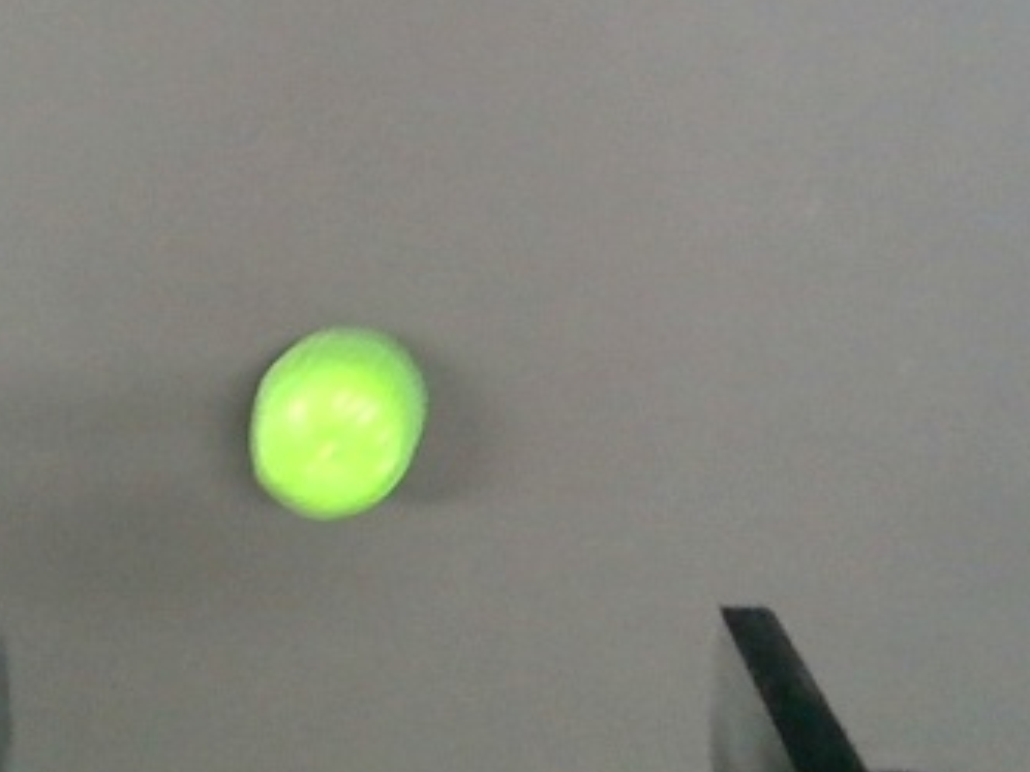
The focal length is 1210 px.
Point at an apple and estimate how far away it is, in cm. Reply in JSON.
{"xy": [339, 420], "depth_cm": 49.1}
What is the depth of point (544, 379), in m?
0.552
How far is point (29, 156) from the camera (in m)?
0.539
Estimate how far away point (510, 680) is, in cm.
57.9
